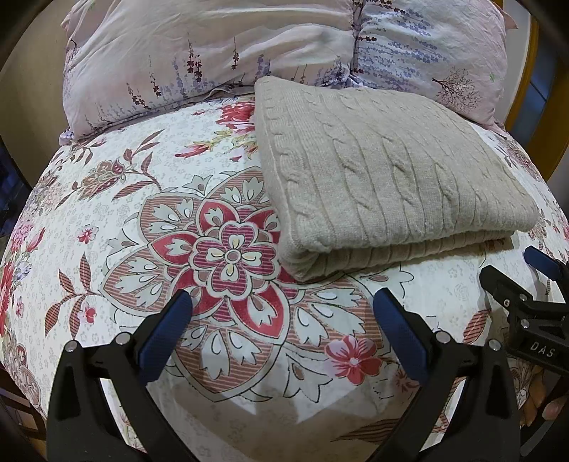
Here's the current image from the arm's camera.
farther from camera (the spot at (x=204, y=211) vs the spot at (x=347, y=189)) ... The spot at (x=204, y=211)
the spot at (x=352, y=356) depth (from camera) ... 93 millimetres
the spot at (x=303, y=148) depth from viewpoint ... 105 millimetres
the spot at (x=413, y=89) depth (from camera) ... 281 millimetres
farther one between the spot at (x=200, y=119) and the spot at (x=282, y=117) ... The spot at (x=200, y=119)
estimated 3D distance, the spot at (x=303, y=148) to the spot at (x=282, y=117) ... 40 millimetres
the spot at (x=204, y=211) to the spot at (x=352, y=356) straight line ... 130 millimetres
